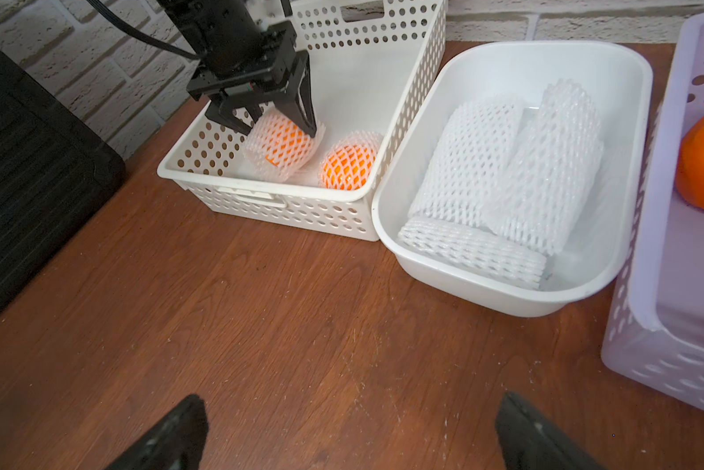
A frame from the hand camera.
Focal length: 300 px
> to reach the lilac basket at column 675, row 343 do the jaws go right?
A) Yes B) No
A
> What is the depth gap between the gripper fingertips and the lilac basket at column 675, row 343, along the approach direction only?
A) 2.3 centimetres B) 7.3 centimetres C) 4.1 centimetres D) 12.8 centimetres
C
